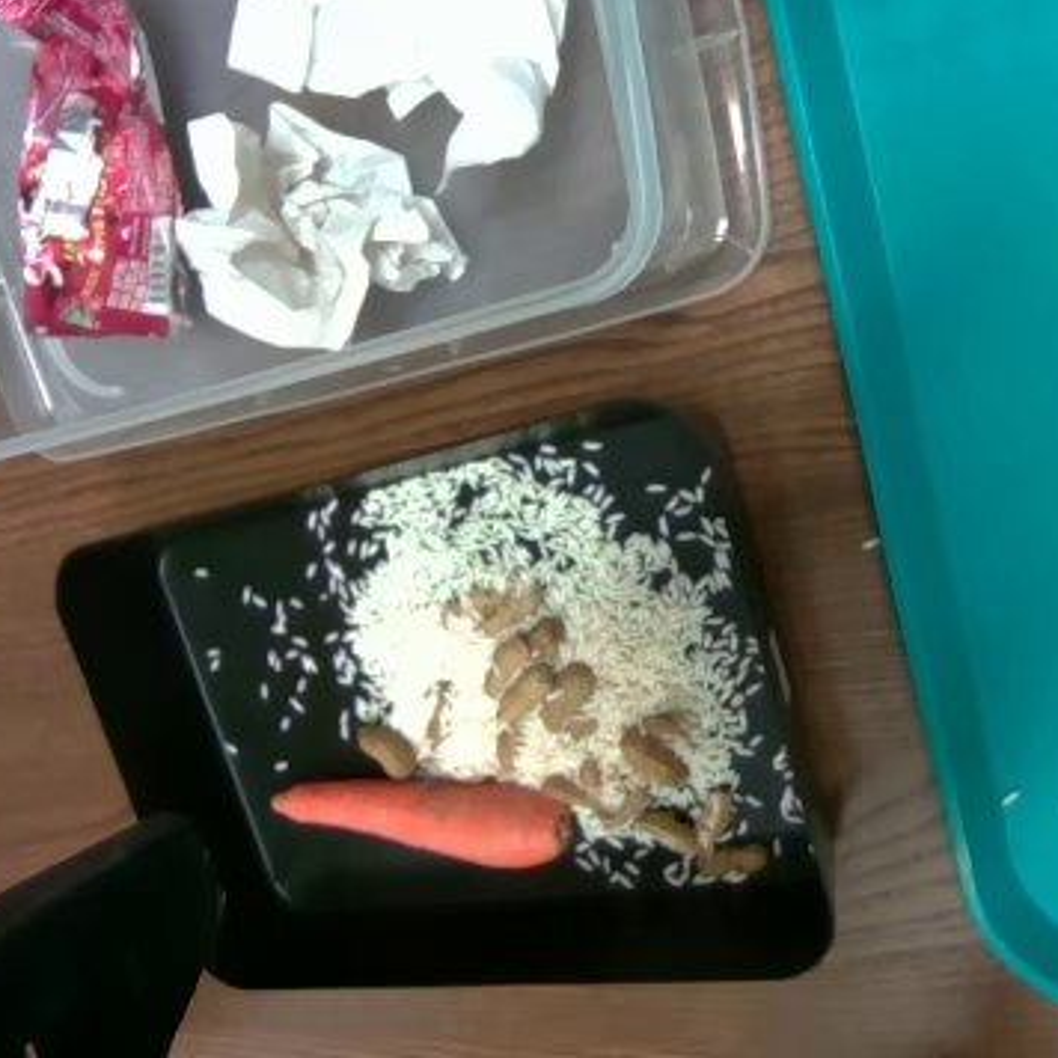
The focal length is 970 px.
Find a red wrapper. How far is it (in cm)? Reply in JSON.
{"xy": [99, 206], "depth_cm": 33.0}
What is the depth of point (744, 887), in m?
0.339
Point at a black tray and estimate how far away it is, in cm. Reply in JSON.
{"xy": [358, 910], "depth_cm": 40.4}
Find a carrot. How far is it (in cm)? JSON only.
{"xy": [497, 824], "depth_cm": 34.5}
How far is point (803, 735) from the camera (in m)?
0.318
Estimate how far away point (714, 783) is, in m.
0.331
